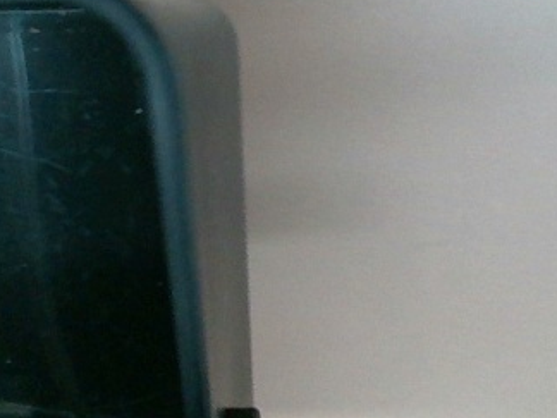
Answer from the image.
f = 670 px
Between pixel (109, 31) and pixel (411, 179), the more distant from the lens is pixel (411, 179).
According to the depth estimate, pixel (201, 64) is 185 millimetres from the camera.
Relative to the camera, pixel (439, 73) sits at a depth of 315 millimetres.
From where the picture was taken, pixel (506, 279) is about 354 millimetres away.
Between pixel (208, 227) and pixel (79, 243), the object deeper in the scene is pixel (79, 243).
